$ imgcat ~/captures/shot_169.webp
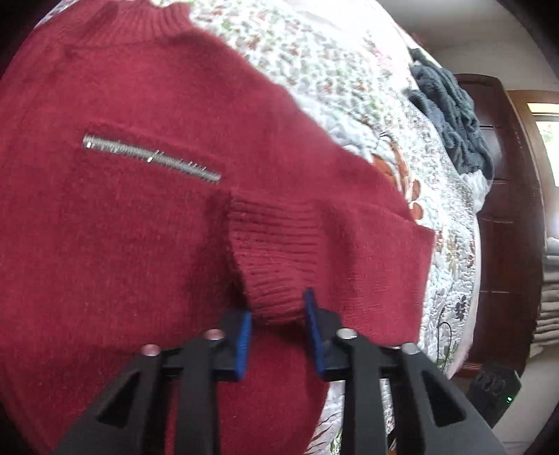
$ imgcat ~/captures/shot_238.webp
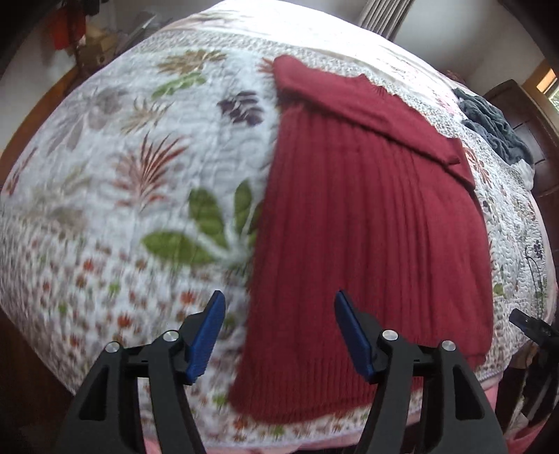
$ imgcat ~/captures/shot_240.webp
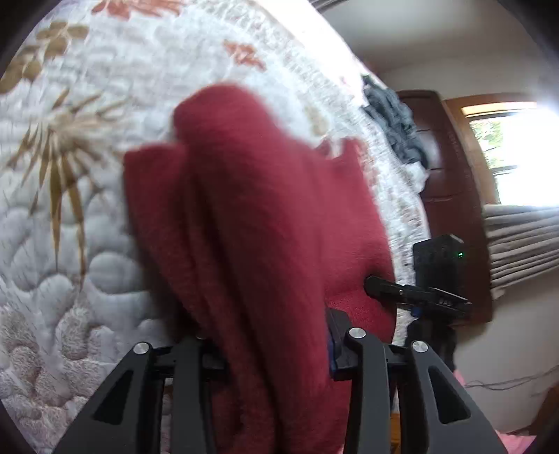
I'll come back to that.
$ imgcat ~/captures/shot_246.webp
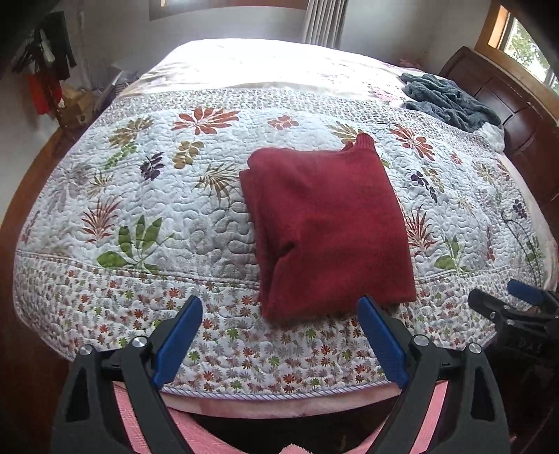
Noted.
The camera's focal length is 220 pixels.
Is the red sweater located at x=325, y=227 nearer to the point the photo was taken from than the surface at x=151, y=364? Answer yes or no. No.
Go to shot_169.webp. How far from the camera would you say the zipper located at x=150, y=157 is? 9.1 cm.
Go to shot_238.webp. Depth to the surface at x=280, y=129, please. 21.7 cm.
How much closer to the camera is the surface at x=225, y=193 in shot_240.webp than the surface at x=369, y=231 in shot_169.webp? 10.0 cm.
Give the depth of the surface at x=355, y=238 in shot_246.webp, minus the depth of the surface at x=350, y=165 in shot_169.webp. 7.7 cm.
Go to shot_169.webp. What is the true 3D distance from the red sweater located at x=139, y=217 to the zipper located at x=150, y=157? 3.1 cm.
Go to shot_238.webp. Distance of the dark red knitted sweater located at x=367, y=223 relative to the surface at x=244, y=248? 13.2 cm.
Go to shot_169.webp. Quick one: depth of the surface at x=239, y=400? 10.9 cm.
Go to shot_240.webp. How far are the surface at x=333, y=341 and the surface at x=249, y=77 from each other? 25.0 cm.
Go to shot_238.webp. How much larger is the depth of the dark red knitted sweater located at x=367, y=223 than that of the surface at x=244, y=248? 4.2 cm.
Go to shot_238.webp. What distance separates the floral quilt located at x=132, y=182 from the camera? 17.2 cm.
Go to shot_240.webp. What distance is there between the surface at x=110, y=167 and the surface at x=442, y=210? 141.5 cm.
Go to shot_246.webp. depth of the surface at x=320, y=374 22.1 cm.
